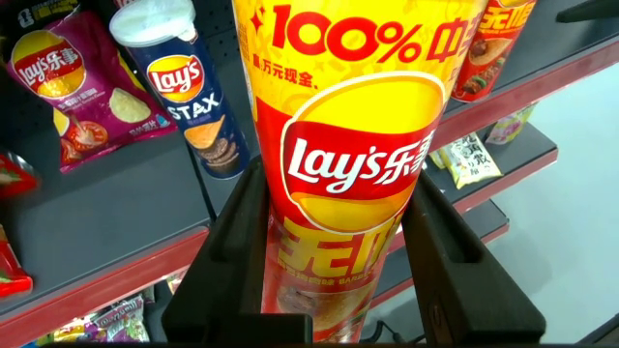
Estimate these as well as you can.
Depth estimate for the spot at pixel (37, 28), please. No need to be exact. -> 36 centimetres
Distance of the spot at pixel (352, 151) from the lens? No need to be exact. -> 7 centimetres
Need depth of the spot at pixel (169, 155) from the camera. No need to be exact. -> 42 centimetres
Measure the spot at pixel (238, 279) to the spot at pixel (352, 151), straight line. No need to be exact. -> 4 centimetres
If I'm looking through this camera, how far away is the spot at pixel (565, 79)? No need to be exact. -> 49 centimetres
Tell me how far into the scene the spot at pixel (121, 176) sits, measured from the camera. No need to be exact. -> 41 centimetres
